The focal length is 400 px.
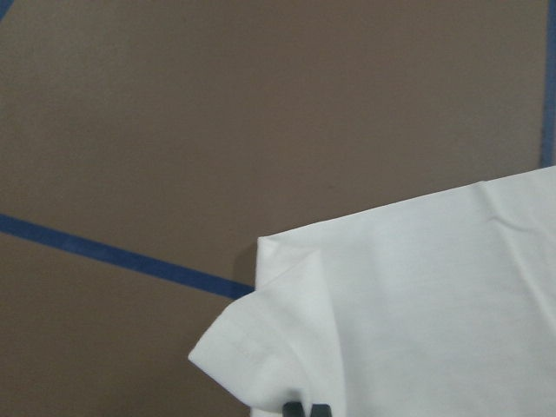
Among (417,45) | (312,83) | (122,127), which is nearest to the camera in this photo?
(122,127)

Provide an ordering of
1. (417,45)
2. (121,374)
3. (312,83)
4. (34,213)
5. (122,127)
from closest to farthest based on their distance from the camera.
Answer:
1. (121,374)
2. (34,213)
3. (122,127)
4. (312,83)
5. (417,45)

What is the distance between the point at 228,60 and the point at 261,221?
0.405 feet

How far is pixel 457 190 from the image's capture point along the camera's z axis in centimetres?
27.3

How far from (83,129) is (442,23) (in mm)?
281

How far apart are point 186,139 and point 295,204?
0.084 metres

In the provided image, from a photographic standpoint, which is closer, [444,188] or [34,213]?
[34,213]

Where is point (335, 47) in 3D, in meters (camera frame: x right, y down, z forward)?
(0.043, -0.123, 0.303)

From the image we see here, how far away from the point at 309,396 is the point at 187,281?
3.99 inches

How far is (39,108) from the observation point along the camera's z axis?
264mm

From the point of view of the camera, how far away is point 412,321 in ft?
0.793

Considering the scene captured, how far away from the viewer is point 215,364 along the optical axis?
18.9 cm

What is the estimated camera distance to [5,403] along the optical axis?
0.681 ft

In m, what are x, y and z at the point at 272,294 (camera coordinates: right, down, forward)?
(-0.003, 0.042, 0.204)

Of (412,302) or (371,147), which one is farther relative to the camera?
(371,147)

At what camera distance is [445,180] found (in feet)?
0.903

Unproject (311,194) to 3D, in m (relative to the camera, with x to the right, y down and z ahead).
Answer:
(0.021, -0.011, 0.263)

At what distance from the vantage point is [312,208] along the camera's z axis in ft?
0.850

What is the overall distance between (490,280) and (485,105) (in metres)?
0.131

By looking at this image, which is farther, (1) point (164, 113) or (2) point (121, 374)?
(1) point (164, 113)

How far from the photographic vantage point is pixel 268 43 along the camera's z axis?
29.9 centimetres

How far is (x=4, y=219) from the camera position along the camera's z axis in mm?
238

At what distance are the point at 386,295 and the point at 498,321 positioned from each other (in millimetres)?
71
